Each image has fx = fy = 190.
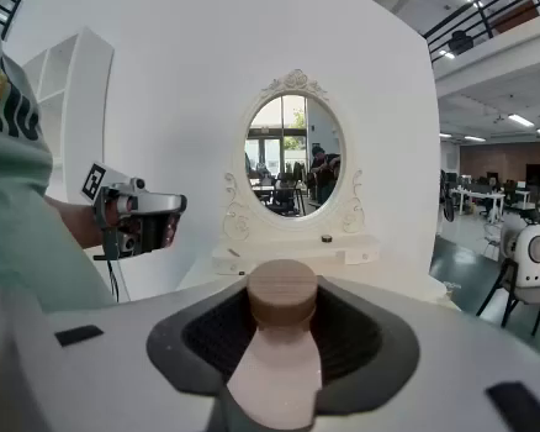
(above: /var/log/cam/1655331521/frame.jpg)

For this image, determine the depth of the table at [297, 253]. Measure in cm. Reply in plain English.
The table at [297, 253] lies at roughly 78.5 centimeters from the camera.
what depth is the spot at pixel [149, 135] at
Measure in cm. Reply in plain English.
The range from the camera to the spot at pixel [149, 135] is 71.6 centimeters.
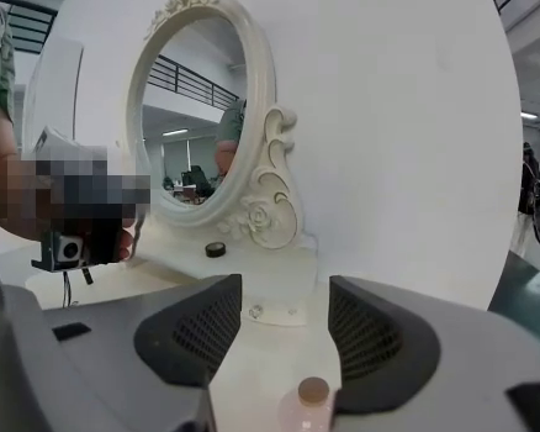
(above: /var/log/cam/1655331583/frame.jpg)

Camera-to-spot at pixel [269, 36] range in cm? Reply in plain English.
In camera coordinates, the spot at pixel [269, 36] has a depth of 29.9 centimeters.
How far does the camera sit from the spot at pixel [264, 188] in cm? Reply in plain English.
The distance between the lens and the spot at pixel [264, 188] is 40.4 centimeters.
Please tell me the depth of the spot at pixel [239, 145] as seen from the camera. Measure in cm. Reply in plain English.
The camera sees the spot at pixel [239, 145] at a depth of 38.5 centimeters.
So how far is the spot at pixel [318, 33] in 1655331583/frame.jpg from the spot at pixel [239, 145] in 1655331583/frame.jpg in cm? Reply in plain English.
Between the spot at pixel [318, 33] in 1655331583/frame.jpg and the spot at pixel [239, 145] in 1655331583/frame.jpg, the distance is 30.0 centimeters.
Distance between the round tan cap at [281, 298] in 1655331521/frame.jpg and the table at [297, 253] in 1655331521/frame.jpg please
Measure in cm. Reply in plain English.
The actual distance between the round tan cap at [281, 298] in 1655331521/frame.jpg and the table at [297, 253] in 1655331521/frame.jpg is close to 71.6 centimeters.
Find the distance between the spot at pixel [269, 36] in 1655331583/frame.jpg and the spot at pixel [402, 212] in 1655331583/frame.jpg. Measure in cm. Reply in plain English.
The distance of the spot at pixel [269, 36] in 1655331583/frame.jpg from the spot at pixel [402, 212] in 1655331583/frame.jpg is about 48.5 centimeters.
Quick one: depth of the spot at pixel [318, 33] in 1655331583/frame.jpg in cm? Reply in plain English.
The spot at pixel [318, 33] in 1655331583/frame.jpg is at a depth of 27.0 centimeters.
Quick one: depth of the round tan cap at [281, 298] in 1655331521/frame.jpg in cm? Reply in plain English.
The camera is separated from the round tan cap at [281, 298] in 1655331521/frame.jpg by 8.9 centimeters.
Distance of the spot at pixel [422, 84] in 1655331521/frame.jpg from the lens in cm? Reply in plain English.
The range from the camera to the spot at pixel [422, 84] in 1655331521/frame.jpg is 70.3 centimeters.
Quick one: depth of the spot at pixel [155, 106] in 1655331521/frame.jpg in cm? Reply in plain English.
Measured from the camera, the spot at pixel [155, 106] in 1655331521/frame.jpg is 68.5 centimeters away.
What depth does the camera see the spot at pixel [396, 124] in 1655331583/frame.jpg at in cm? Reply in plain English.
The spot at pixel [396, 124] in 1655331583/frame.jpg sits 28.8 centimeters from the camera.
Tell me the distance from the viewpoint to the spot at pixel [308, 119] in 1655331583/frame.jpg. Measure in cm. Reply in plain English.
Seen from the camera, the spot at pixel [308, 119] in 1655331583/frame.jpg lies at a depth of 33.8 centimeters.
